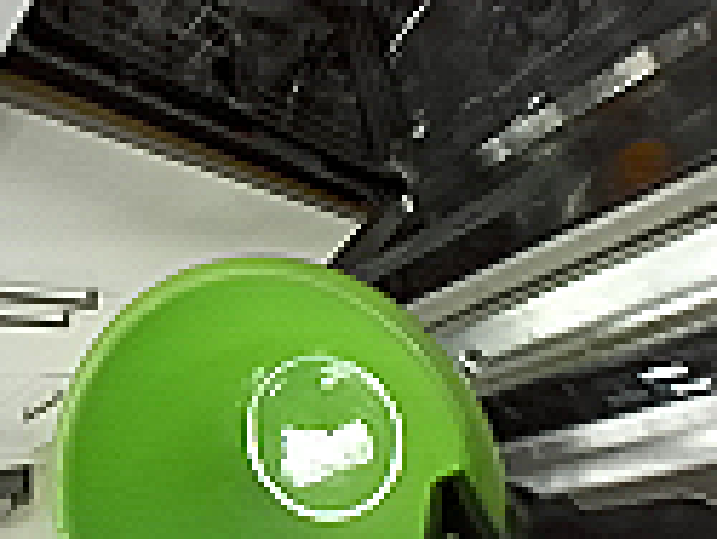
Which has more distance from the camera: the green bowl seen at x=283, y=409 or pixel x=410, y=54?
pixel x=410, y=54
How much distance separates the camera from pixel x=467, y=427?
15.2 cm
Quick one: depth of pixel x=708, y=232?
20.7 cm
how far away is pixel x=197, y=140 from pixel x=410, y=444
52.2 cm
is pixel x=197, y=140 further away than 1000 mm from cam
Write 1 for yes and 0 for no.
0
